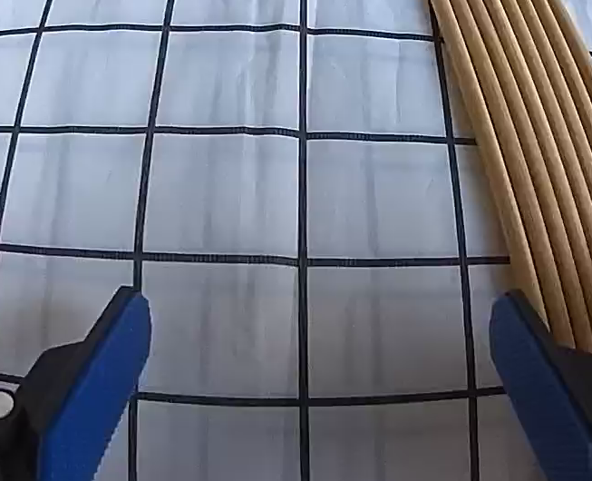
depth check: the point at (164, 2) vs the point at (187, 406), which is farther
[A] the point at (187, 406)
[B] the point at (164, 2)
B

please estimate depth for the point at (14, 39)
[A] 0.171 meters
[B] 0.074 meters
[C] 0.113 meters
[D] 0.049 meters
A

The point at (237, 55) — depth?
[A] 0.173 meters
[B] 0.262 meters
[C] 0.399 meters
A

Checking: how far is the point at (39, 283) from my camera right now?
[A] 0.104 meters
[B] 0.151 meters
B

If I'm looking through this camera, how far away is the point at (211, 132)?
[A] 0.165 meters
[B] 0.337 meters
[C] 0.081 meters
A

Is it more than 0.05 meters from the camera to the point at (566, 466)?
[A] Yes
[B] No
A

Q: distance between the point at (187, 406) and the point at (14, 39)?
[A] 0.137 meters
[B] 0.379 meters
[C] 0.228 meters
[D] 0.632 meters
A

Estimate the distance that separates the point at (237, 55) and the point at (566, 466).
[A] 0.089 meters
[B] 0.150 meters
B

